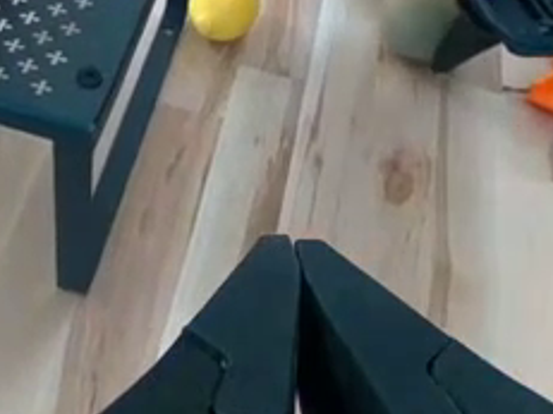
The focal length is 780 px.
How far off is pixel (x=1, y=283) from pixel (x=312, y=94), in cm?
Roughly 22.2 cm
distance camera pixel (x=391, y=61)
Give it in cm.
Roughly 52.1 cm
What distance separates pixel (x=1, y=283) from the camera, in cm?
Roughly 36.8 cm
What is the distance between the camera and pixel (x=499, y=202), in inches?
Roughly 18.8 in
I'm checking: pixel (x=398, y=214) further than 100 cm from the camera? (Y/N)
N
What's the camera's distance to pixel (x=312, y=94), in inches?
Roughly 19.1 in
